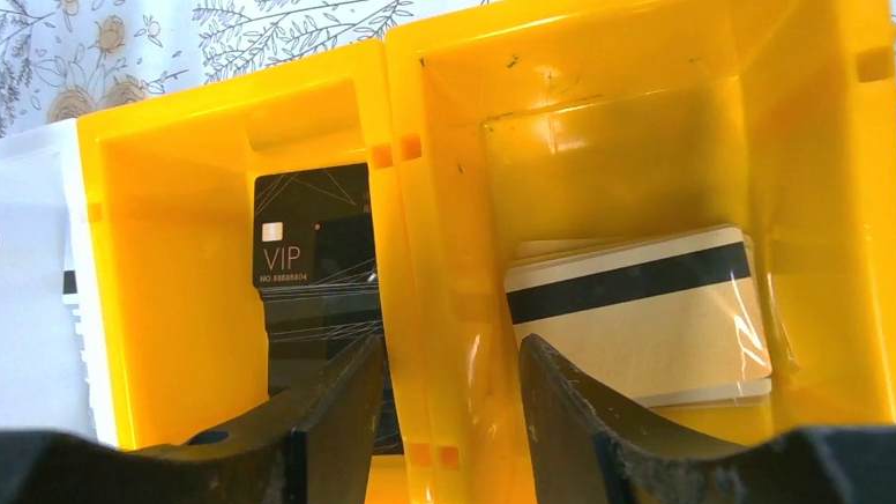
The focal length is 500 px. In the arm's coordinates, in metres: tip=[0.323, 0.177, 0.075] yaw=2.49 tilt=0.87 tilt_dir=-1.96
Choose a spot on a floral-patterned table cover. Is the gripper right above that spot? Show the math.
Floral-patterned table cover: at (61, 58)
Spot straight below the gripper: (450, 344)
Offset right in the image ~ -0.252 m
Offset up in the image ~ 0.141 m
Image right, in the arm's axes = (cos(yaw), sin(yaw)) = (cos(2.49), sin(2.49)) = (-0.795, 0.606)
Image up, in the arm's axes = (-sin(yaw), cos(yaw)) = (-0.606, -0.795)
Move = offset right * image right + offset up * image up = -0.252 * (-0.795, 0.606) + 0.141 * (-0.606, -0.795) = (0.115, -0.265) m
Target = tip + move = (0.323, 0.177) + (0.115, -0.265) = (0.438, -0.088) m
Distance to move = sqrt(0.115**2 + (-0.265)**2) = 0.289 m
Lined up (within 0.02 m)? 0.289 >= 0.02, so no
